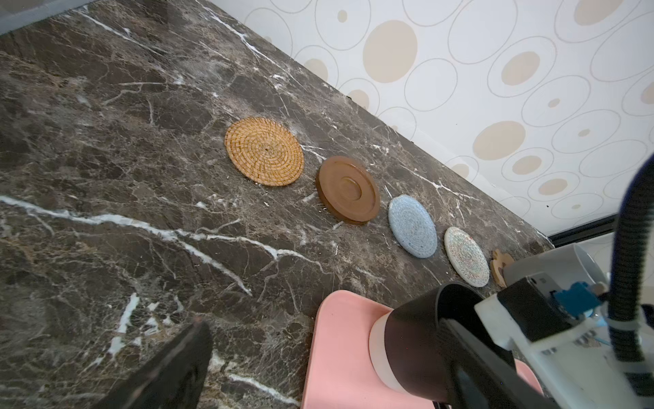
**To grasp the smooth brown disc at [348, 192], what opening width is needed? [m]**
0.106 m

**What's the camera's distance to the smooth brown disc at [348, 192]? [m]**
0.345 m

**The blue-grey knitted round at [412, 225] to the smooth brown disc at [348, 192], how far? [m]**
0.128 m

